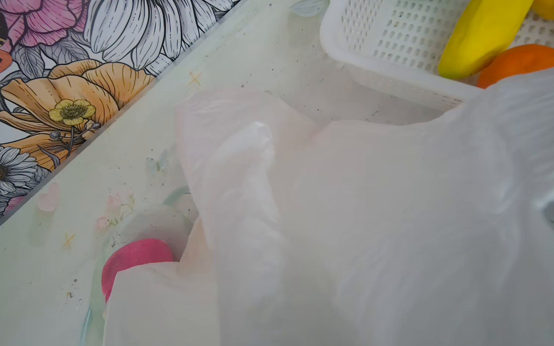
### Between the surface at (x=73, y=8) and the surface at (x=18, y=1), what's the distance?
5.5 centimeters

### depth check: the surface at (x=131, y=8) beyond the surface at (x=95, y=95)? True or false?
false

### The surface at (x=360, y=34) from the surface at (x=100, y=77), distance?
41.2 centimeters

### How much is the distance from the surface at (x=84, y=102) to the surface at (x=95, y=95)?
2.2 centimeters

